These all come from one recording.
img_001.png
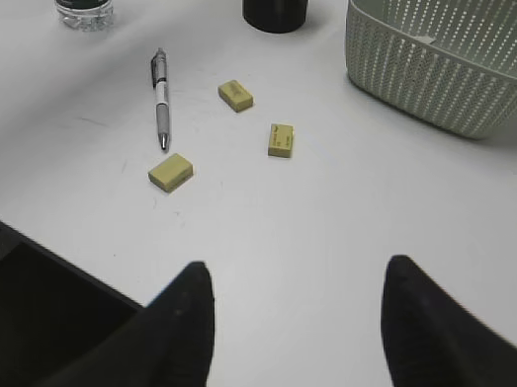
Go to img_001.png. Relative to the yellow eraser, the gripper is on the right.
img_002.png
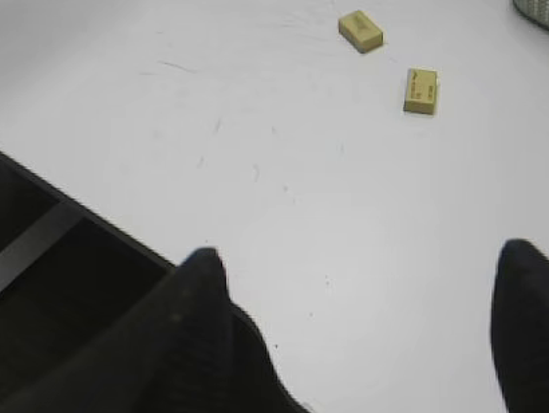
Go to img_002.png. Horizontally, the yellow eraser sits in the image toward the right.
